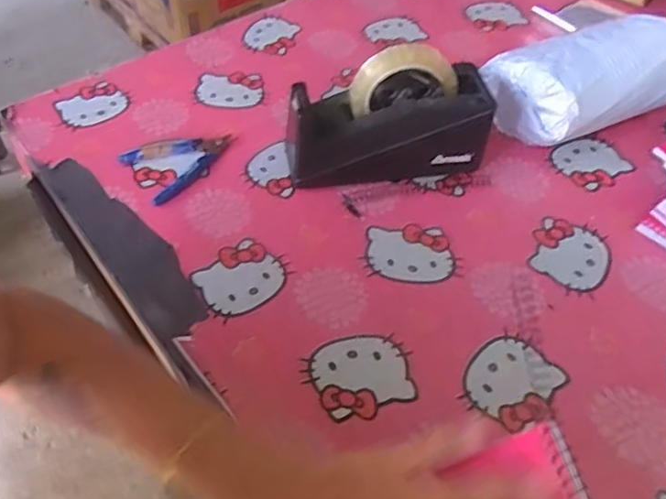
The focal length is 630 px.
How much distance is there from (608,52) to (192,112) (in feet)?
1.535

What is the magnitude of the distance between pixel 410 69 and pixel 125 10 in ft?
6.977

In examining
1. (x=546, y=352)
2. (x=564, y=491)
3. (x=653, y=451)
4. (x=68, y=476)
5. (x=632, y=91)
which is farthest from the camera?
(x=68, y=476)

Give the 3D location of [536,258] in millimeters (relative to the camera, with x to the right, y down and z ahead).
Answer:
(195, 8, 613)

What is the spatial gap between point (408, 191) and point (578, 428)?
279 millimetres

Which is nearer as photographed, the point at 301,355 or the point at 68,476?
the point at 301,355

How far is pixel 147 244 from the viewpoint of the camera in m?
0.604

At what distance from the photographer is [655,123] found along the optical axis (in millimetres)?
752

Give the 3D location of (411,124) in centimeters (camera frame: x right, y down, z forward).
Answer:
(7.7, -12.2, 61.3)

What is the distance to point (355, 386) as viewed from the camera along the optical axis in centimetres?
51.5

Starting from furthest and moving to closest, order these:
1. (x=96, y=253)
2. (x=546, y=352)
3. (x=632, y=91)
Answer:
1. (x=632, y=91)
2. (x=96, y=253)
3. (x=546, y=352)

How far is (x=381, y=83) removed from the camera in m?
0.611

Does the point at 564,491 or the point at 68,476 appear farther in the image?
the point at 68,476

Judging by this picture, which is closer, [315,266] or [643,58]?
[315,266]

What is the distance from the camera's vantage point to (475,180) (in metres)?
0.676

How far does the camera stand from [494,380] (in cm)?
52.5

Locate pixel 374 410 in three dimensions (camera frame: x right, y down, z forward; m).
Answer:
(0.032, 0.127, 0.502)

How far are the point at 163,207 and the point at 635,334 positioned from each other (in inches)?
17.96

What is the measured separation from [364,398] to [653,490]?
0.219 meters

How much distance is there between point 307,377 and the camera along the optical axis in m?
0.518

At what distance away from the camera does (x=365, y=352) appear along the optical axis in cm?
53.7

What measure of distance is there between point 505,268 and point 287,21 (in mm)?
485

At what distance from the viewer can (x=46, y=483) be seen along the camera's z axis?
1343mm
